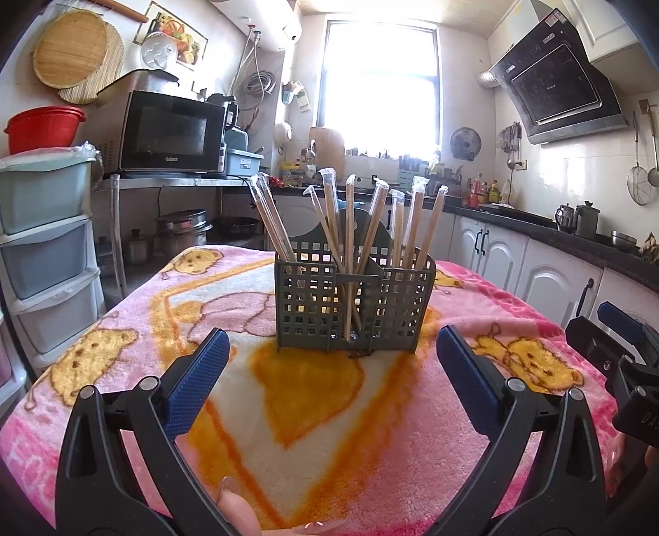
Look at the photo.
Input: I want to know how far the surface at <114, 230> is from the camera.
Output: roughly 0.514 m
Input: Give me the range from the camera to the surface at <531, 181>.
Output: roughly 1.275 m
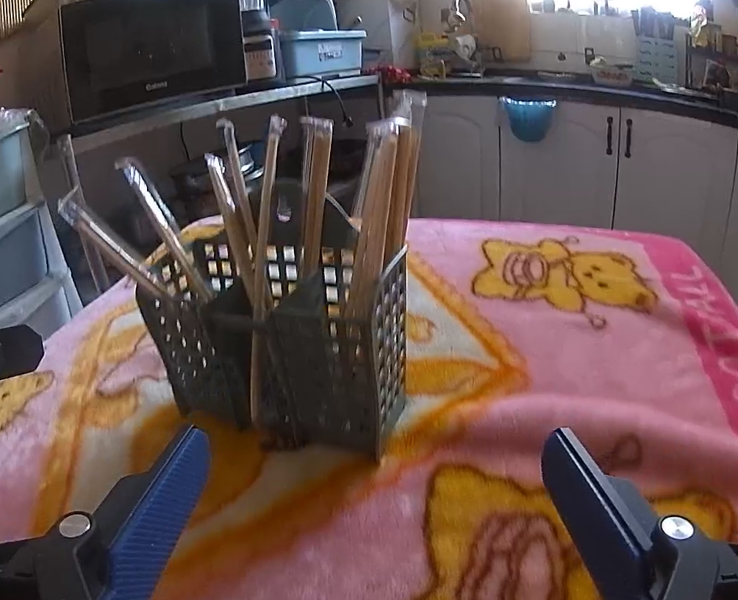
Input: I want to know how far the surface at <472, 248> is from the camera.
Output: roughly 0.562 m
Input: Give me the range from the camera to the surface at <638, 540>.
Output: roughly 0.063 m
